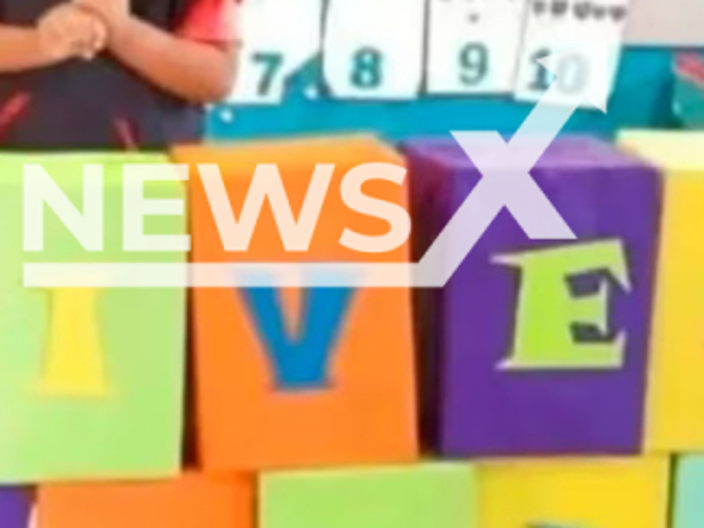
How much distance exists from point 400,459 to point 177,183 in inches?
11.1

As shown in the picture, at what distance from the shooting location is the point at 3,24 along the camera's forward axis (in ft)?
5.84

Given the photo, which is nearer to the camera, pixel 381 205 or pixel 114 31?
pixel 381 205

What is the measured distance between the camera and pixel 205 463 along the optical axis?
1442 mm

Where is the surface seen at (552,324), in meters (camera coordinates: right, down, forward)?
(0.16, 0.05, 1.47)

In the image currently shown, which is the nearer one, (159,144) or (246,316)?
(246,316)

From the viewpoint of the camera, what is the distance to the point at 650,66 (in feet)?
14.9

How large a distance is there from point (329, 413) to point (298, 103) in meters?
3.01

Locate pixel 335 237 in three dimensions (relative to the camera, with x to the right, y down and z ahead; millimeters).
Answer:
(-12, -20, 1422)

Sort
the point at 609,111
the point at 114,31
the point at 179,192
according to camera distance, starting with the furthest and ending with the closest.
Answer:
the point at 609,111, the point at 114,31, the point at 179,192

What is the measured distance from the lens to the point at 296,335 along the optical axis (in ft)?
4.69

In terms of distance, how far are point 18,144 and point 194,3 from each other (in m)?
0.22

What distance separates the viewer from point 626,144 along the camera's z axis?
5.08 feet

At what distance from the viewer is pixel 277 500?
56.9 inches

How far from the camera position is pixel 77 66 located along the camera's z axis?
1766mm

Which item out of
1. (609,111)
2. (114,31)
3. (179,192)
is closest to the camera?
(179,192)

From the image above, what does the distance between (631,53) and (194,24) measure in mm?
2877

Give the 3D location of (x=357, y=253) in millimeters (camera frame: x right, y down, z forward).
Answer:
(4, -8, 1428)

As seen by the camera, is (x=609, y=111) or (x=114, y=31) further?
(x=609, y=111)

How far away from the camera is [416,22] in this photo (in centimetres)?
435

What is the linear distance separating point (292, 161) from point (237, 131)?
2.99 meters

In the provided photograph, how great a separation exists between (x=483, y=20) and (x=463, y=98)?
0.63 feet

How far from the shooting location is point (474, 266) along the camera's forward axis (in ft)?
4.73
